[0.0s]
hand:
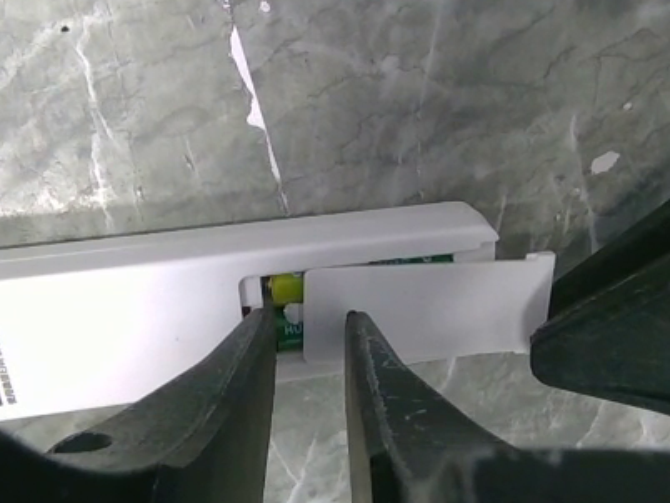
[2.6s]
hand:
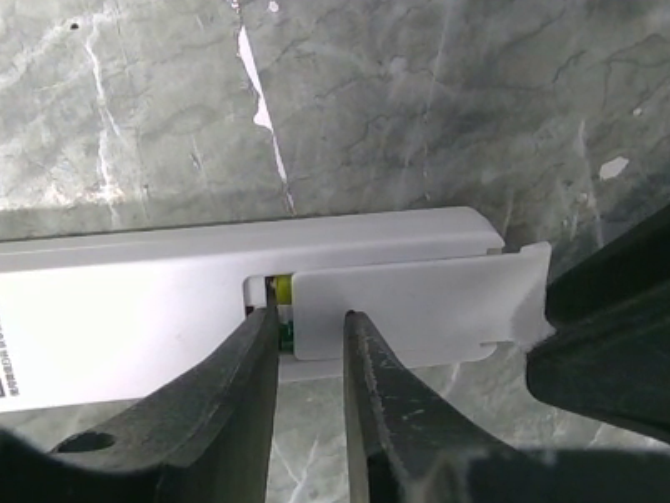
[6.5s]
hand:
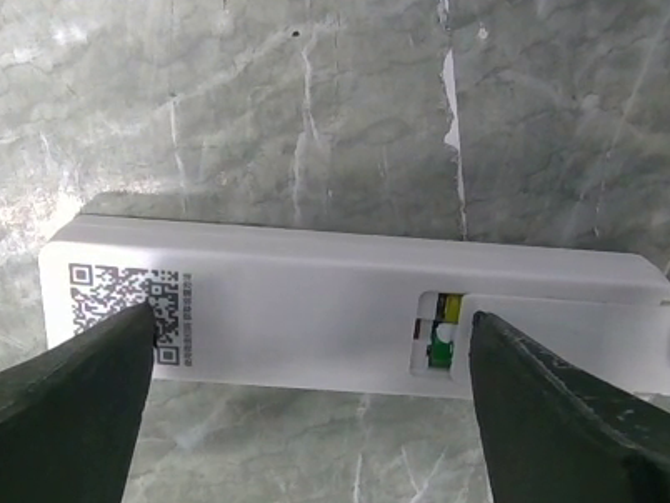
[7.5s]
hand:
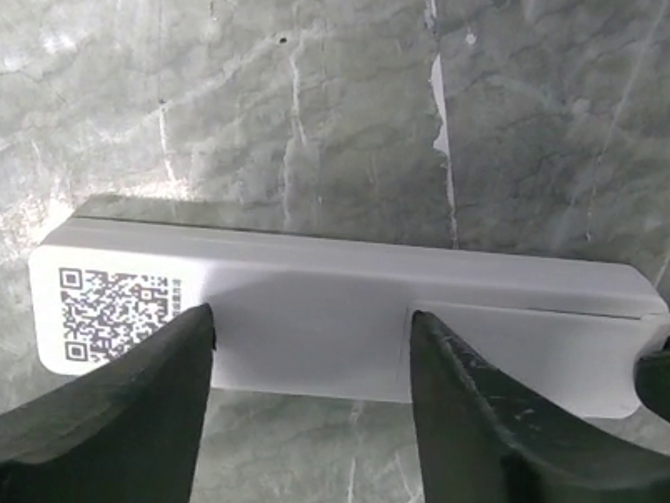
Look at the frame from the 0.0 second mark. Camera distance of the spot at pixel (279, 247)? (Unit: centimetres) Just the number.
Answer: 14.5
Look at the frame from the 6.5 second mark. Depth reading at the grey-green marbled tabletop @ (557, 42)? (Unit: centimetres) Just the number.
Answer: 15.0
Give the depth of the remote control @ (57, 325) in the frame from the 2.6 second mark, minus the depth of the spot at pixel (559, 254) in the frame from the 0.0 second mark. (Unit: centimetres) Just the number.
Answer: -3.9
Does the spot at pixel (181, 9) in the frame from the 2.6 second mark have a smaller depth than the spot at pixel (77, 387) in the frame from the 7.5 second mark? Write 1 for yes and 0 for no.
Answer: 0
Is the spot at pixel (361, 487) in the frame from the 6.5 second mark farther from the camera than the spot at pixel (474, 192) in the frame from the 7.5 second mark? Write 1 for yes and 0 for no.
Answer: 1
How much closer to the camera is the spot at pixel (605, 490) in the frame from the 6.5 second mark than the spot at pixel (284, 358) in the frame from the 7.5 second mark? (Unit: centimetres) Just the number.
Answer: 8.0
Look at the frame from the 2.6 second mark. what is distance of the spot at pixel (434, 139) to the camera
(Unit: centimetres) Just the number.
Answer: 16.1
